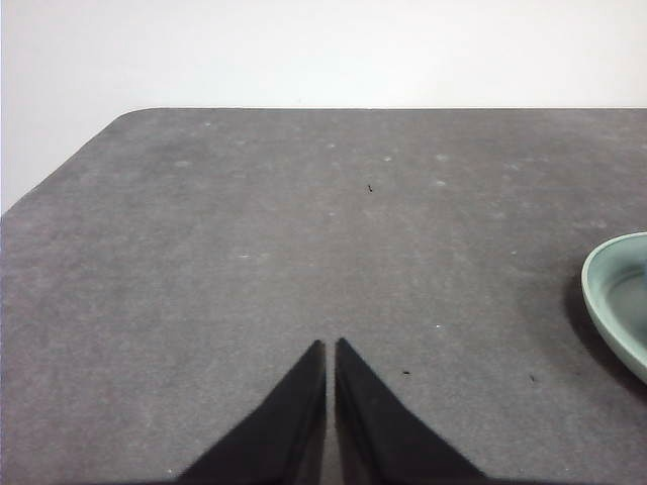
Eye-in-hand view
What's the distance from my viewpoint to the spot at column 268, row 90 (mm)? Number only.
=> 667
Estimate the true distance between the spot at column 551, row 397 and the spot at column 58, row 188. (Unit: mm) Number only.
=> 470
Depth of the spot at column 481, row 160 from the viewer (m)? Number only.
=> 0.53
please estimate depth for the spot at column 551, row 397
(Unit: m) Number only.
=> 0.26
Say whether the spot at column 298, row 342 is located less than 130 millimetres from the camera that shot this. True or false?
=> False
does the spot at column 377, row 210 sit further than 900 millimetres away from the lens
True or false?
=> False
